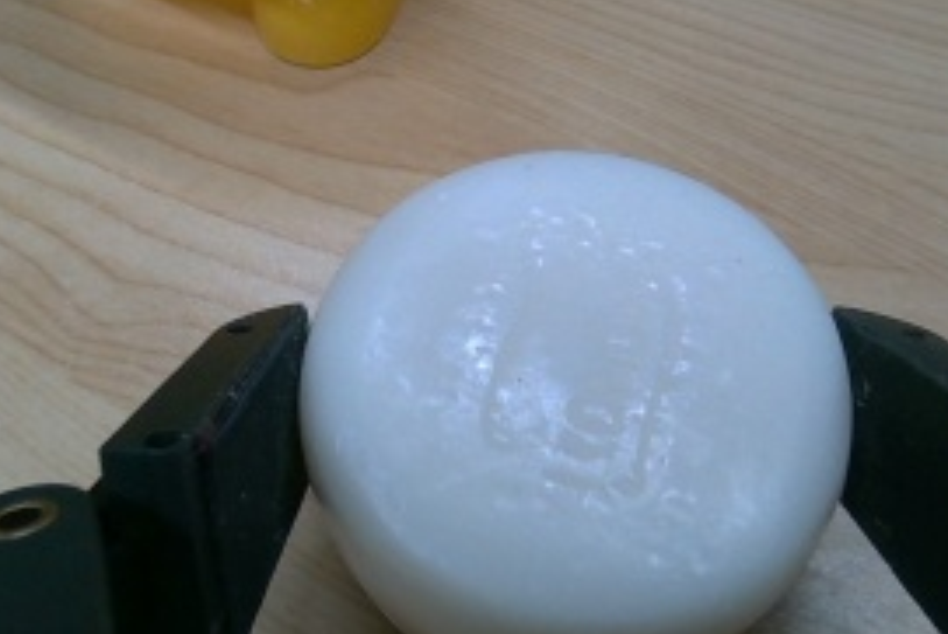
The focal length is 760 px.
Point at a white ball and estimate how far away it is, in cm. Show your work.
Location: (578, 376)
Endpoints: (351, 566), (799, 267)
Size in the image = √((799 − 351)² + (566 − 267)²) = 539 px
Physical size ≈ 5.6 cm
Distance from the camera = focal length × physical size / size in the image = 760 × 5.6 / 539 = 7.9 cm
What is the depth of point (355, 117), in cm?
15.4
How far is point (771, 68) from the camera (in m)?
0.164
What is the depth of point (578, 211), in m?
0.083
